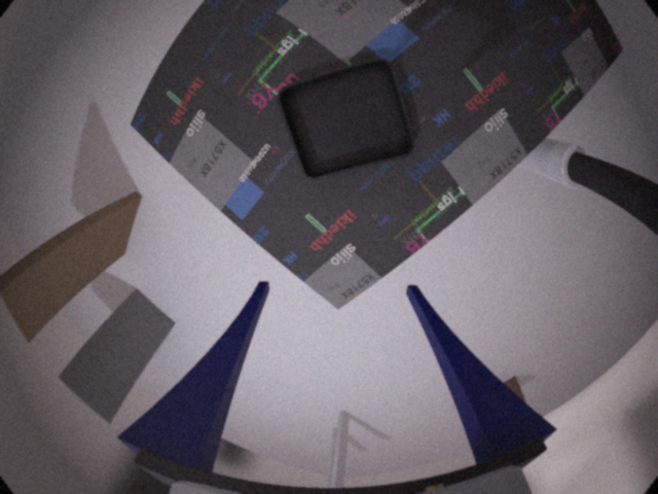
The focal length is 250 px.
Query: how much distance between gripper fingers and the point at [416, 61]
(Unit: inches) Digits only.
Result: 14.2
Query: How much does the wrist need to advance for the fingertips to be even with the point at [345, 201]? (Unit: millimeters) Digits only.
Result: 277
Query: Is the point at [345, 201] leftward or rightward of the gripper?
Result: right
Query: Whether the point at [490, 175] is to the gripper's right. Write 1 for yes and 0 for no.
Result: 1
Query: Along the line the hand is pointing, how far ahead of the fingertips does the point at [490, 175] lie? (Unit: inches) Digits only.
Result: 9.5
